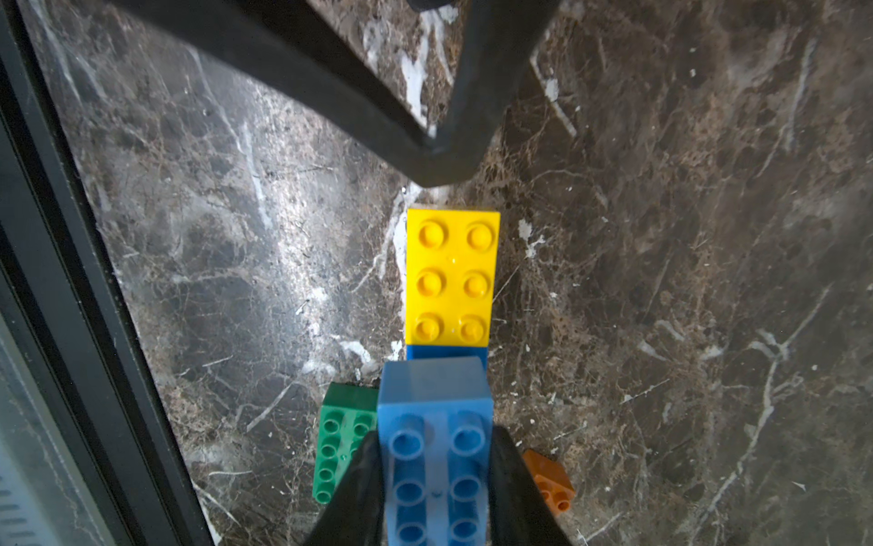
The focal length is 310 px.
| the lighter blue brick at pixel (435, 401) vertical misalignment, end effector frame | up: 2 centimeters |
| sideways alignment to the green brick at pixel (337, 444) | left: 6 centimeters |
| camera depth of the green brick at pixel (337, 444) | 17 centimeters |
